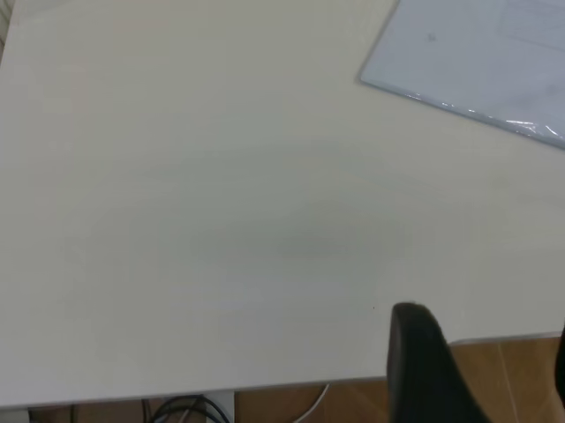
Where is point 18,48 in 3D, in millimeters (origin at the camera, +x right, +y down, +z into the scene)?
(-305, -192, 616)

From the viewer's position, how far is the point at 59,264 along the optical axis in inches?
19.64

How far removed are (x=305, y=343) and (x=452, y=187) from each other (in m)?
0.205

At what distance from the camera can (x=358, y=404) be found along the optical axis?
1.203m

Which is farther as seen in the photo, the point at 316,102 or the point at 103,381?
the point at 316,102

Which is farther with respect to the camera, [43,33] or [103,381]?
[43,33]

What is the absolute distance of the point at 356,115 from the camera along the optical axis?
0.555m

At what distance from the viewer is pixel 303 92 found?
0.571 meters

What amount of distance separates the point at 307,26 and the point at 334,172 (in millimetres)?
190

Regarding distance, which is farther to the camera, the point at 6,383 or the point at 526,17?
the point at 526,17

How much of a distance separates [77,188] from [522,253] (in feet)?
1.383

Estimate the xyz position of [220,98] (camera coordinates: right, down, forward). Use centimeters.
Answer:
(-7.2, -12.7, 57.3)

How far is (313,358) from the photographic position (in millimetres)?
449

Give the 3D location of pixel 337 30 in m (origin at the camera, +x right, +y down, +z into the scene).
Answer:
(0.055, -0.210, 0.605)

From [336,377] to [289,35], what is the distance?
0.374 m

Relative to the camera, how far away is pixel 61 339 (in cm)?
46.8

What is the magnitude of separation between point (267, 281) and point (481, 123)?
0.267m

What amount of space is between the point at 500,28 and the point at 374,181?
0.779ft

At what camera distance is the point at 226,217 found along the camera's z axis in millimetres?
512

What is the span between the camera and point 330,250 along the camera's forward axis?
19.37 inches

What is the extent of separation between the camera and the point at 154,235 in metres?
0.507
